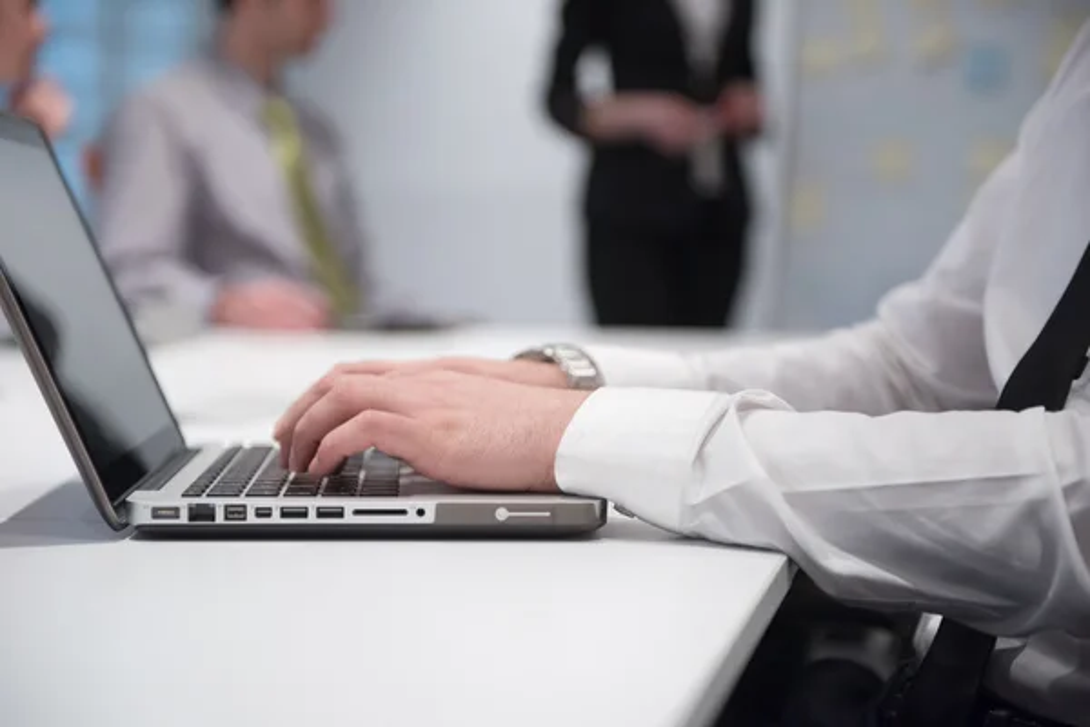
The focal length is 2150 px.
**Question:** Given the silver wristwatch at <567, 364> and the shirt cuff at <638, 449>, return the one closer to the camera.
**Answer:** The shirt cuff.

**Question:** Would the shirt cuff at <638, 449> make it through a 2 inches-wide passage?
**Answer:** No.

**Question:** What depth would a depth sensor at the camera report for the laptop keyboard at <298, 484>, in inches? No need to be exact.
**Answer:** 41 inches.

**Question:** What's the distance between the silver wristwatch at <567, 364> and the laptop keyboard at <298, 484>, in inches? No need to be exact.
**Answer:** 9 inches.

